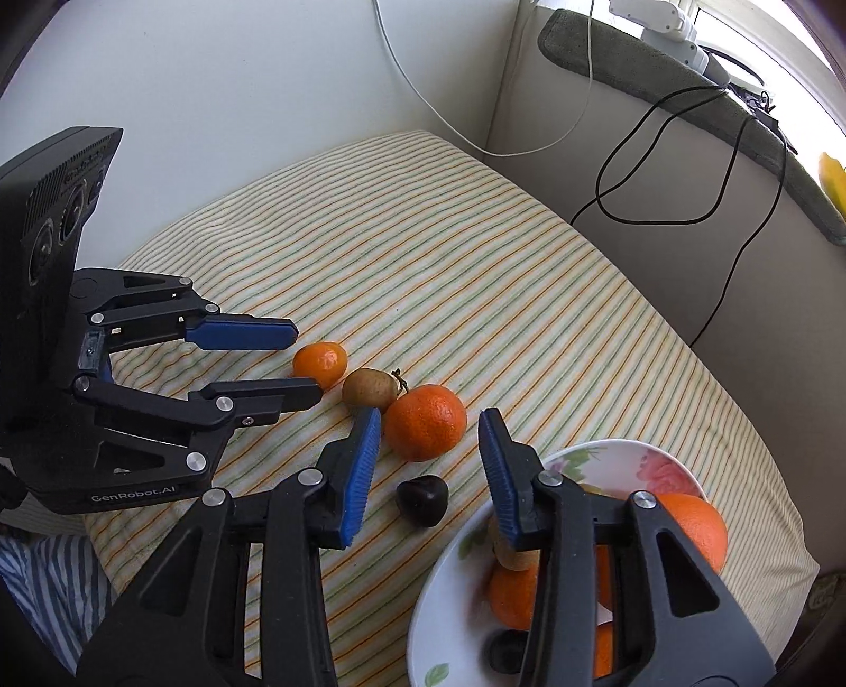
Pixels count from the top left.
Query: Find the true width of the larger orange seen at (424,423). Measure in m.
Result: About 0.037 meters.
